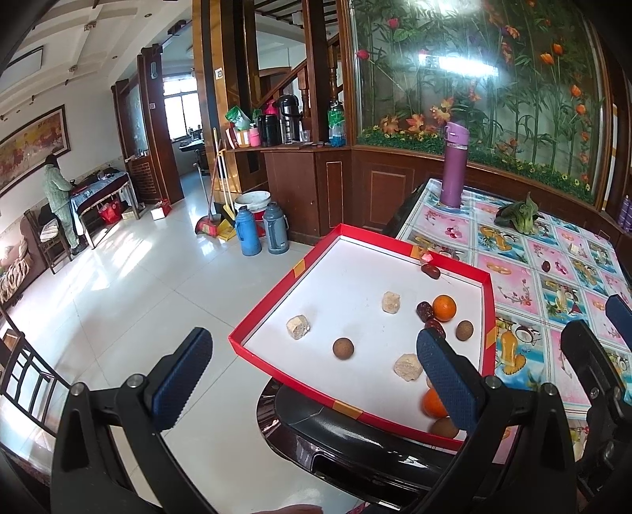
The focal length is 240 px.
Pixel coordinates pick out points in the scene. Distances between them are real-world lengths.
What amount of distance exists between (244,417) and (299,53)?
5574mm

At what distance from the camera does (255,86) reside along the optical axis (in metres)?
1.702

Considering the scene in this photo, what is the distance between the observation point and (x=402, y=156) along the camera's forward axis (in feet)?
4.237

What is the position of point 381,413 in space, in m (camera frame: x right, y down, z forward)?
(0.062, 0.139, 0.184)

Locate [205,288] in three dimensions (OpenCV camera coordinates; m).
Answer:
(-0.727, 0.186, 1.518)

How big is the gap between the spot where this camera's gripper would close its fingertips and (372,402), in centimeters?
12.7

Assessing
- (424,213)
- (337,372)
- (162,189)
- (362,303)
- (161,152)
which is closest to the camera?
(337,372)

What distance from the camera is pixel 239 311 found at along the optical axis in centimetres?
134.0

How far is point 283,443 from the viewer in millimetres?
185

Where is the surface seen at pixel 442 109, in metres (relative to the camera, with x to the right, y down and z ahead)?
(0.740, -0.862, 1.046)

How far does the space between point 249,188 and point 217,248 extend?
1.998ft

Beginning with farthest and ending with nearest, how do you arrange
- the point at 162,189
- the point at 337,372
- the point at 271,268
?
the point at 162,189 → the point at 271,268 → the point at 337,372

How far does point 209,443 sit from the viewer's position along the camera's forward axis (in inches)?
28.21

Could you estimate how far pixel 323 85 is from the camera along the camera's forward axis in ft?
4.364

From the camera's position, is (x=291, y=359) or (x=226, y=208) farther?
(x=226, y=208)

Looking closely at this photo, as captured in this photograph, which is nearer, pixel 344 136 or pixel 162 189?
pixel 344 136

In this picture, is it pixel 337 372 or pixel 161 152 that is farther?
pixel 161 152

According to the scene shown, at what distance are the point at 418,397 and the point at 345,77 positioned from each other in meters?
1.630

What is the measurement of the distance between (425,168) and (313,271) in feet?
4.116

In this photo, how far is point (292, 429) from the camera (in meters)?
0.186

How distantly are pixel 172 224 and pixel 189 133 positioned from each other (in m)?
2.918

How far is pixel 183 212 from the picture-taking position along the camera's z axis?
2.750 m

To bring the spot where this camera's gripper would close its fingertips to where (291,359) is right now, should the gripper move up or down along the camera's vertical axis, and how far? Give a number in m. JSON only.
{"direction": "down", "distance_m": 0.067}

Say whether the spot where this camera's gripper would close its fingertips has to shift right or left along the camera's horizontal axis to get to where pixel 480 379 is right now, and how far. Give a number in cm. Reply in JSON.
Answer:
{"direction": "right", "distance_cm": 6.0}

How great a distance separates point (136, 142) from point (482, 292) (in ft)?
15.411

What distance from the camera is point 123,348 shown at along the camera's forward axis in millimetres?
1067

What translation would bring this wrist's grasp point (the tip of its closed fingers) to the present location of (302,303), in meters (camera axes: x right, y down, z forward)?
(-0.013, 0.018, 0.168)
